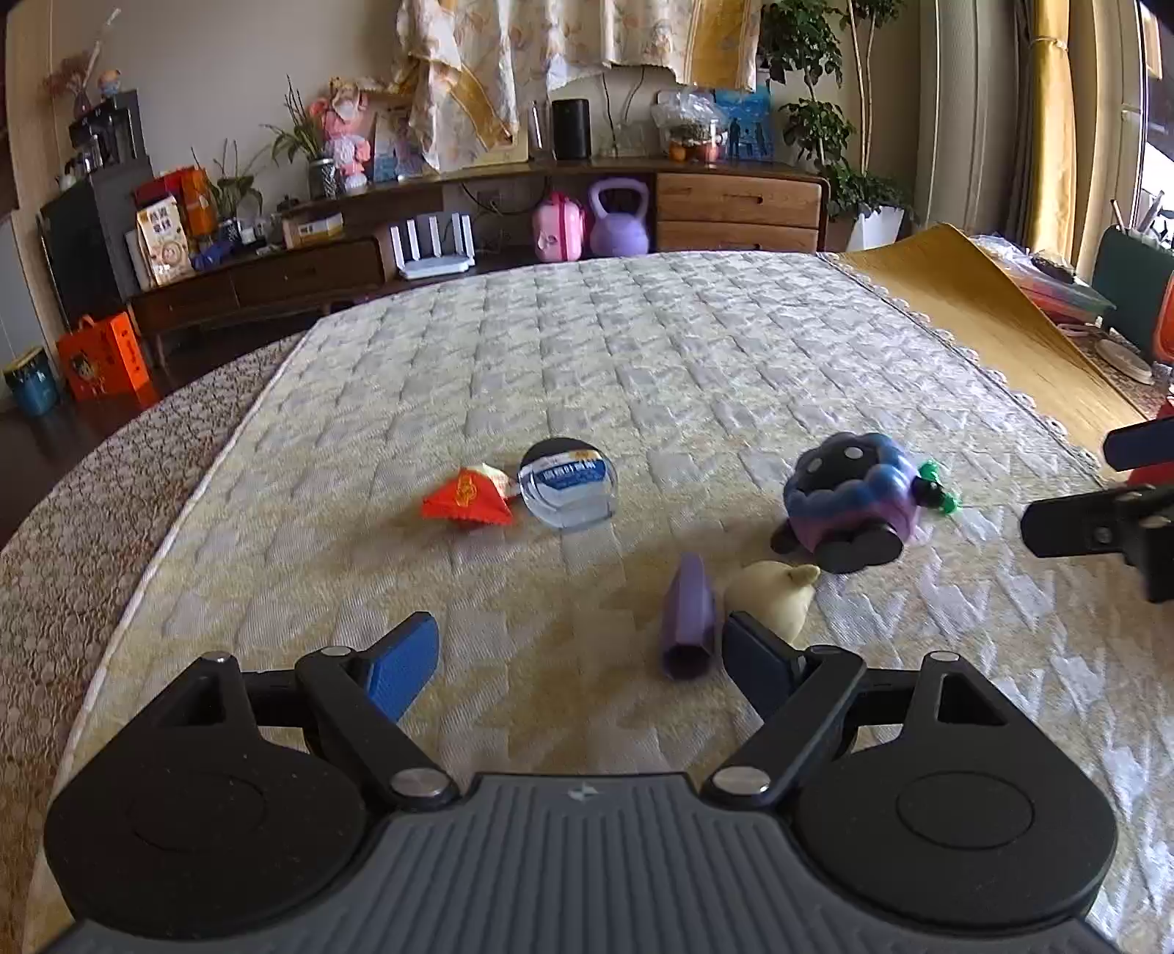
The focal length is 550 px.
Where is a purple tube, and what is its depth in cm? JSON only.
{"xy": [687, 624], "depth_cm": 15.4}
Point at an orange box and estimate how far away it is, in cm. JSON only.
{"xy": [119, 369], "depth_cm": 151.3}
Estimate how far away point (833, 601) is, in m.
0.179
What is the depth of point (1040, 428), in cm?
26.1
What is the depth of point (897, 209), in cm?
135.6
